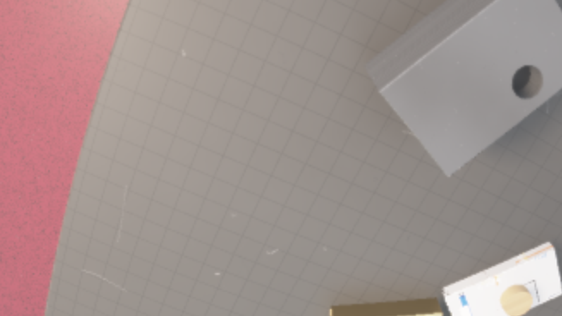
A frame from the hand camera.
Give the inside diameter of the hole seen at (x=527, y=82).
approx. 0.6 inches
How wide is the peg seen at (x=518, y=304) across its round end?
approx. 0.8 inches
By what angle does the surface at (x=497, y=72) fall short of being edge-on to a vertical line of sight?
approx. 90°
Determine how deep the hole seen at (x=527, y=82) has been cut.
approx. 0.5 inches
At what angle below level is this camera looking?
approx. 67°
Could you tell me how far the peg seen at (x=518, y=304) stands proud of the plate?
approx. 0.3 inches
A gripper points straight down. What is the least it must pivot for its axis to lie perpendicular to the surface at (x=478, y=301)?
approx. 0°
